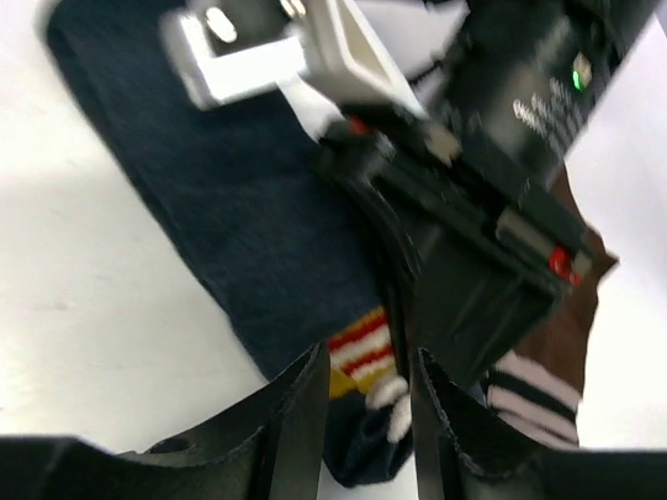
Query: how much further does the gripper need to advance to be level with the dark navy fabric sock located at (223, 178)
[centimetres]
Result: Approximately 7.9 cm
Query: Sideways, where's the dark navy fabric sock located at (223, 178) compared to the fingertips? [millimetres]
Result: Left 61 mm
